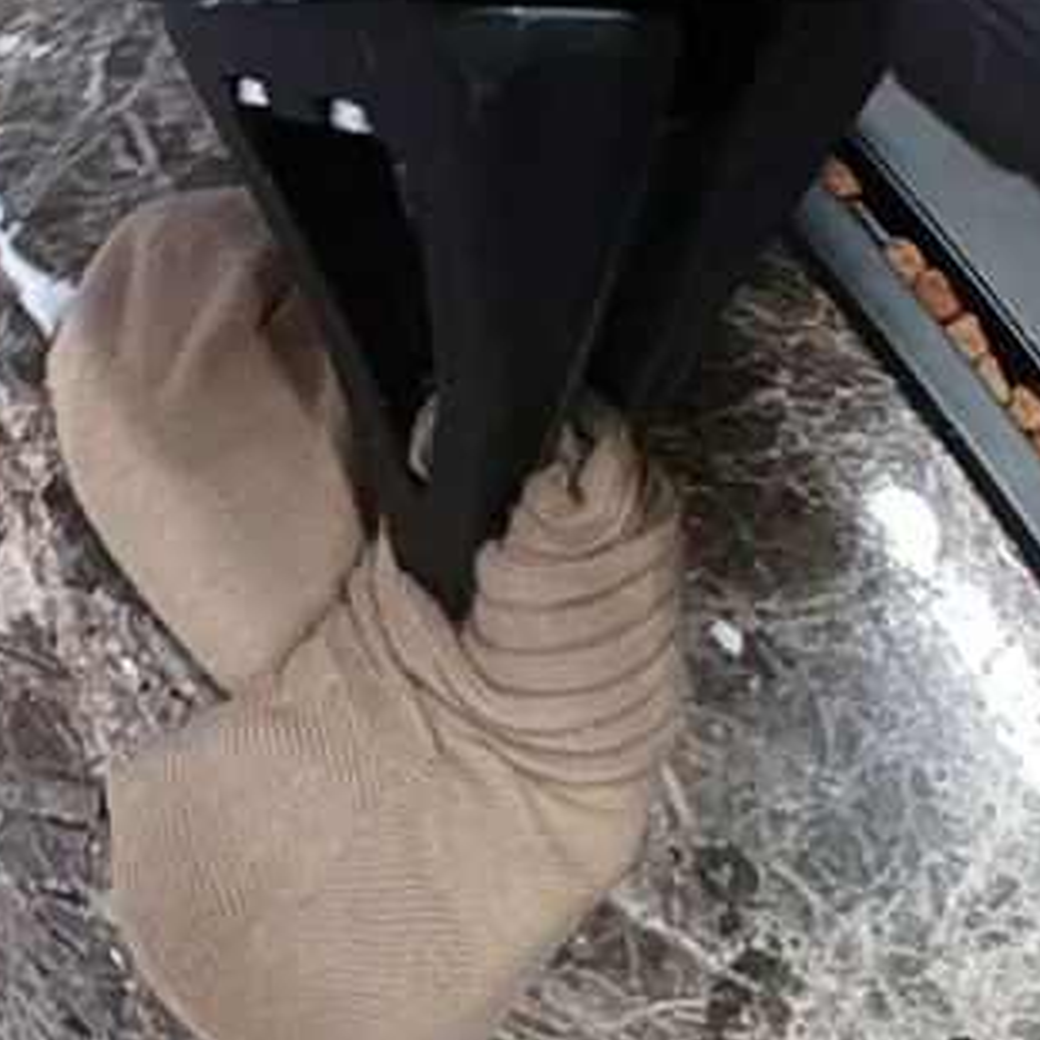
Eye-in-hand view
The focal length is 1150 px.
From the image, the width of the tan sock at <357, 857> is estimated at 1.9 inches.
